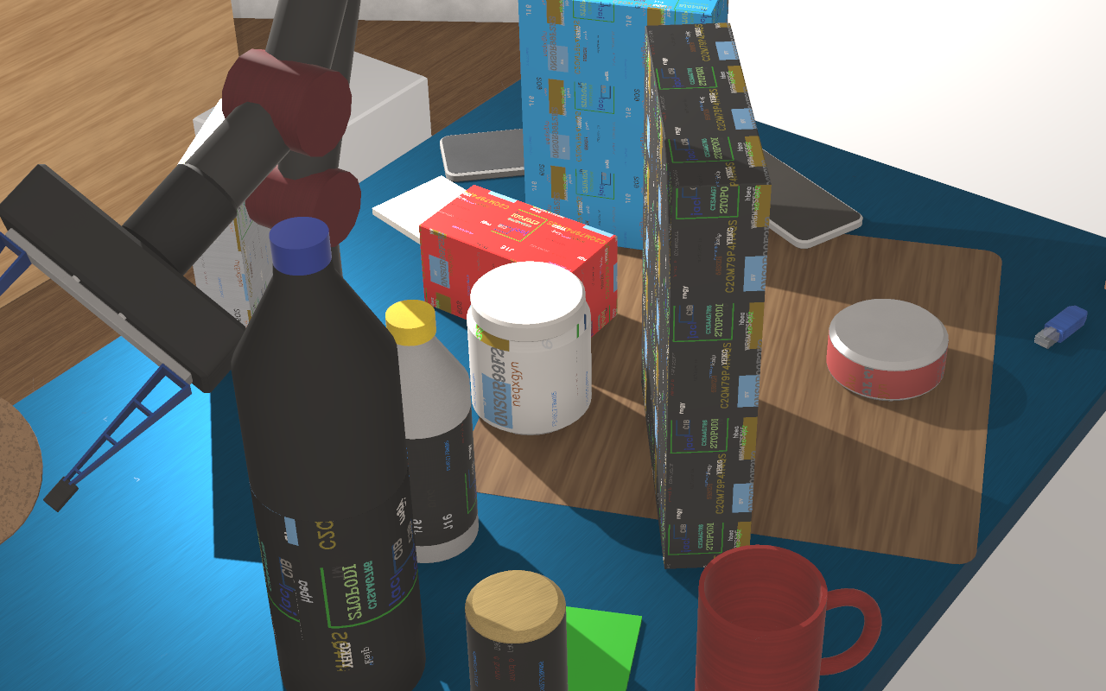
- Need depth of the mug near [772, 605] from the camera.
- About 1.05 m
- Give me the range from the camera to the can near [886, 349].
- About 1.27 m
- Depth reading at the jar near [530, 348]?
- About 1.21 m
- I'd like the distance from the camera to the plug near [1061, 326].
- About 1.33 m
